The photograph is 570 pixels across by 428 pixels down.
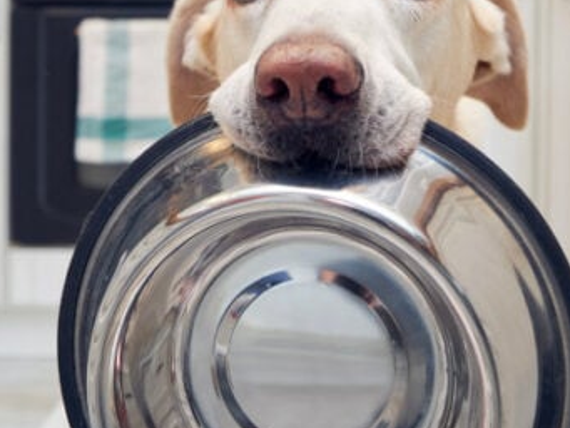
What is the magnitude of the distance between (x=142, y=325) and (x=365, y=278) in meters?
0.22

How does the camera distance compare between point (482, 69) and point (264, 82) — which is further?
point (482, 69)

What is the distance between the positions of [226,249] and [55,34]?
1.93 m

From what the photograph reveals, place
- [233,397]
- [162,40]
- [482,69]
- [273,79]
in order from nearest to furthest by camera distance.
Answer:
[273,79]
[233,397]
[482,69]
[162,40]

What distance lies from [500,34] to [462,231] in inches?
19.0

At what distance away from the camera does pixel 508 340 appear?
0.96 metres

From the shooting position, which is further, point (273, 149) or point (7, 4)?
point (7, 4)

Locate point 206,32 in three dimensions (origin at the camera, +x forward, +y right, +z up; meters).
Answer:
(1.39, -0.09, 0.20)

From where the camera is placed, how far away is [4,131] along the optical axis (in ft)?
9.88

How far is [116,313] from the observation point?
3.30 ft

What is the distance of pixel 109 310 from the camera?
100 centimetres

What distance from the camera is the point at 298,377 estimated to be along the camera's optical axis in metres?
1.16

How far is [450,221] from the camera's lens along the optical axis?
98 cm

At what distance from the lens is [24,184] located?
3004 millimetres

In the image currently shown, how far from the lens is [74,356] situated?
3.30ft

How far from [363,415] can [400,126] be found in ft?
0.99

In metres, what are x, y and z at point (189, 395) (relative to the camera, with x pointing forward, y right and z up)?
(1.13, -0.09, -0.17)

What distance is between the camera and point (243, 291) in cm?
118

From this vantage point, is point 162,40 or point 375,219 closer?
point 375,219

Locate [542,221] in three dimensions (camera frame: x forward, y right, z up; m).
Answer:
(0.98, 0.20, -0.01)

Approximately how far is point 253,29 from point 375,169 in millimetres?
292

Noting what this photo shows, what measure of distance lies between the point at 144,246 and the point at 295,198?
5.0 inches

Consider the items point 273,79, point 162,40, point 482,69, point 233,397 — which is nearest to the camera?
point 273,79
